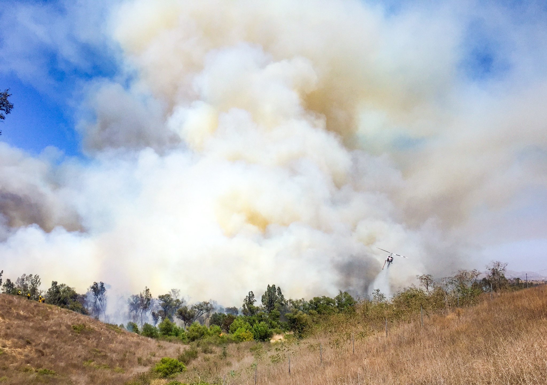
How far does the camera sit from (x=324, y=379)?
16266mm

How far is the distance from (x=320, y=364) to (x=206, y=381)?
11526 mm

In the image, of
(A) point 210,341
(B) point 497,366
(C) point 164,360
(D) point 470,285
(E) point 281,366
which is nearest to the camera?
(B) point 497,366

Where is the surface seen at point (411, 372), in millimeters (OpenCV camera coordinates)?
(5378, 7001, 11898)

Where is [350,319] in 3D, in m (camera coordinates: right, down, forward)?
(7.72, 12.67, 30.59)

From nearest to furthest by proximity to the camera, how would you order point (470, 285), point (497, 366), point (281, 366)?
point (497, 366)
point (281, 366)
point (470, 285)

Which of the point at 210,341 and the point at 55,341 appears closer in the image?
the point at 55,341

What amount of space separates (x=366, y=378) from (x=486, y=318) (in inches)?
377

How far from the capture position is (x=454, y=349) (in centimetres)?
1401

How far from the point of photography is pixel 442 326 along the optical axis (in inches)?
800

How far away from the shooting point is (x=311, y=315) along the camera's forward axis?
247ft

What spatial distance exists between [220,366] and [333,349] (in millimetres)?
16615

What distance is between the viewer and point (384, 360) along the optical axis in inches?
632

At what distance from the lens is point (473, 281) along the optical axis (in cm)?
3209

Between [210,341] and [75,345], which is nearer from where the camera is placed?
[75,345]

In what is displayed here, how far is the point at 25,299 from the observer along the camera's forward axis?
55562mm

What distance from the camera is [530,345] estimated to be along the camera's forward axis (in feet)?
35.1

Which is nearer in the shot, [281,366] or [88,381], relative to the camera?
[281,366]

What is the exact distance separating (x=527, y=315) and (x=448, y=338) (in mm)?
4094

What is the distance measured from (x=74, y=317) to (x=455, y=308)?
6498 centimetres

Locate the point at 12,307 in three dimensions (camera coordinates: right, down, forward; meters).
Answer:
(-41.14, 18.18, 48.38)

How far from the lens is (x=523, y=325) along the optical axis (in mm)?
14070

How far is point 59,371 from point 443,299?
137ft
